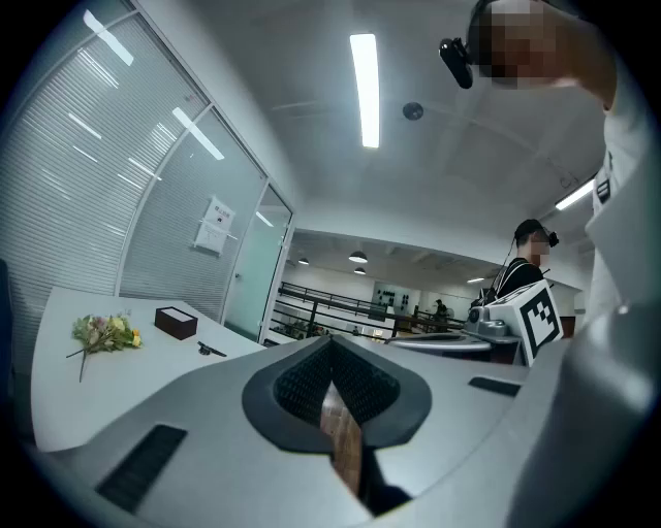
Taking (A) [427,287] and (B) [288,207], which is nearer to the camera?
(B) [288,207]

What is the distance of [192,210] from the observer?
101.3 cm

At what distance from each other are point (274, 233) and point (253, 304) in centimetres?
121.5

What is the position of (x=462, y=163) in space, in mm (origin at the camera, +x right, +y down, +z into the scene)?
(2271, -1684, 1906)

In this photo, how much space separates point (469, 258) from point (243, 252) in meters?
3.428

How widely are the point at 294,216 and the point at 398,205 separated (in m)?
1.869

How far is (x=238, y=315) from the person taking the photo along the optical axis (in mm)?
2328

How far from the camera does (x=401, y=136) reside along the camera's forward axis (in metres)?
1.876

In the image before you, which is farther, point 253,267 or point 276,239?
point 276,239

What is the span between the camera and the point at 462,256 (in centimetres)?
214.4

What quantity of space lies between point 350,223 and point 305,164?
1.413 metres

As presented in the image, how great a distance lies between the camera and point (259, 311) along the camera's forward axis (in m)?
2.348

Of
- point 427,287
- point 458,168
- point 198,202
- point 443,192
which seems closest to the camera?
point 198,202

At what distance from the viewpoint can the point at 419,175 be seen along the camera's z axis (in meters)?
2.492

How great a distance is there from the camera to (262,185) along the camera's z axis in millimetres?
1780

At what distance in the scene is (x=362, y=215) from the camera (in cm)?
264.5

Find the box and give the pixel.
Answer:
(176, 324)

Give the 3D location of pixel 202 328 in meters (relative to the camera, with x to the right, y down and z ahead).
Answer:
(-0.754, 0.400, 0.746)
